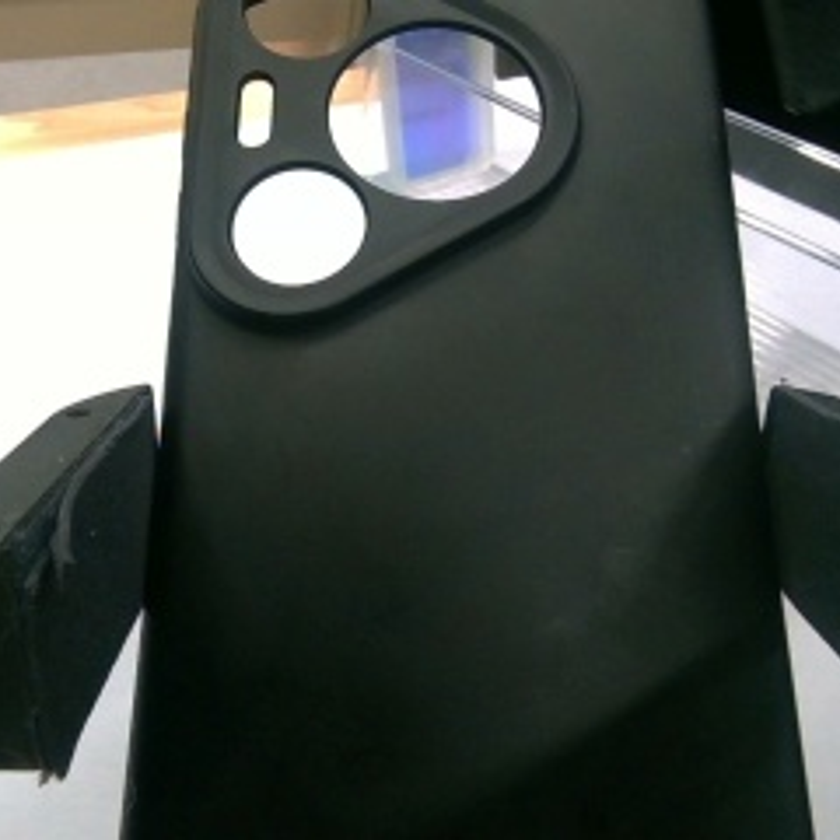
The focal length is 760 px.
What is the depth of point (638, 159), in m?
0.101
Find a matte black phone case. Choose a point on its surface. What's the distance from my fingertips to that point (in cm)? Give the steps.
Where the fingertips would meet: pixel (445, 433), depth: about 11.2 cm
Matte black phone case: pixel (463, 642), depth: about 8.9 cm
Forward = object depth - fingertip depth = 8.9 - 11.2 = -2.3 cm
Right of the fingertips: about 0.0 cm
Down from the fingertips: about 2.4 cm
Straight-line distance = sqrt(forward^2 + right^2 + down^2) = sqrt((-2.3)^2 + 0.0^2 + 2.4^2) = 3.3 cm
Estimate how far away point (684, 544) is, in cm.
9.0
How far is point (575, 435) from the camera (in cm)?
9.3
